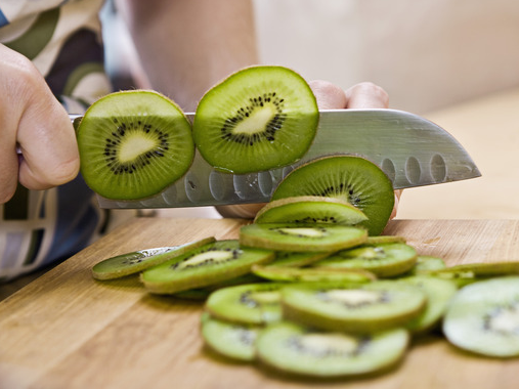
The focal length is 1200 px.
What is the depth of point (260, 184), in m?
0.538
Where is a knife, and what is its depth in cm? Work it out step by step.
Location: (334, 136)
Opposite edges: (97, 198), (453, 139)
Span in pixels = sqrt((453 - 97)^2 + (198 - 139)^2) = 361 px
Physical span: about 16.0 cm
Depth = focal length * physical span / span in pixels = 1200 * 16.0 / 361 = 53.2 cm
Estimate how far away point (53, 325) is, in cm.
46.1
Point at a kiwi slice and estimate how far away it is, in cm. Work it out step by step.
Location: (329, 350)
Opposite edges: (255, 348), (404, 352)
Span in pixels = sqrt((404 - 255)^2 + (352 - 348)^2) = 149 px
Physical span: about 5.0 cm
Depth = focal length * physical span / span in pixels = 1200 * 5.0 / 149 = 40.3 cm
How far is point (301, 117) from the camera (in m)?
0.522
